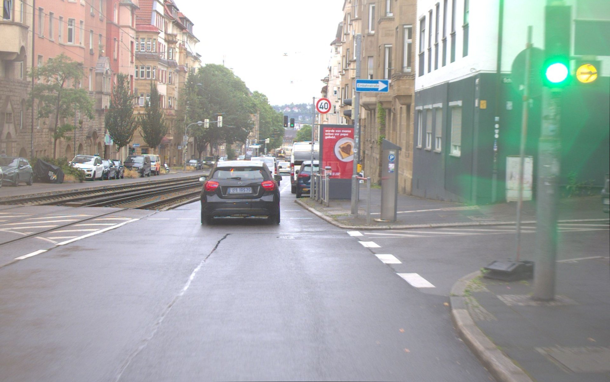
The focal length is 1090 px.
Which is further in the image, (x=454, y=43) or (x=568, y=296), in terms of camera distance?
(x=454, y=43)

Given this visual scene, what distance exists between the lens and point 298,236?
67.5 ft

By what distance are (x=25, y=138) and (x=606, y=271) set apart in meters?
59.3

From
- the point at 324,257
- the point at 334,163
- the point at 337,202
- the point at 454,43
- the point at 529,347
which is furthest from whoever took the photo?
the point at 334,163

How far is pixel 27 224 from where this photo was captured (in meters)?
22.0

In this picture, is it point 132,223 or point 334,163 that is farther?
point 334,163

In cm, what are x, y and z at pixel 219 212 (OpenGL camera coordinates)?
(-181, -54, -2347)

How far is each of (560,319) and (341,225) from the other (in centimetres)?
1303

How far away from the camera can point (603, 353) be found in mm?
8388

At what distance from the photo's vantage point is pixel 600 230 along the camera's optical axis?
787 inches

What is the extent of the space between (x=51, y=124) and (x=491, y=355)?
72.1m

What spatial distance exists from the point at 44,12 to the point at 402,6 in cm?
3019

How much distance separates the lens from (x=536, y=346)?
8.70 meters

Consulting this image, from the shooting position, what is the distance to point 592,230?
1996 centimetres

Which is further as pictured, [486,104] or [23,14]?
[23,14]

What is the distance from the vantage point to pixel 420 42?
145 feet

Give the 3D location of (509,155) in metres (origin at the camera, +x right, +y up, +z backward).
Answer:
(5.06, 0.78, -26.71)

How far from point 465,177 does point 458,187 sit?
4.54 feet

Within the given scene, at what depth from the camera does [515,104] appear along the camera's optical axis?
87.3 ft

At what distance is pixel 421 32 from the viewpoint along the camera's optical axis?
4405 cm

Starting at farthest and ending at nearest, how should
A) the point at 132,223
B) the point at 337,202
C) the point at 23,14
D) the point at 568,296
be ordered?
the point at 23,14 → the point at 337,202 → the point at 132,223 → the point at 568,296

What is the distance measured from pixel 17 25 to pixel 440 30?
35443 mm

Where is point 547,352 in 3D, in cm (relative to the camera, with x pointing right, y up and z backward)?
(191, -128, -849)
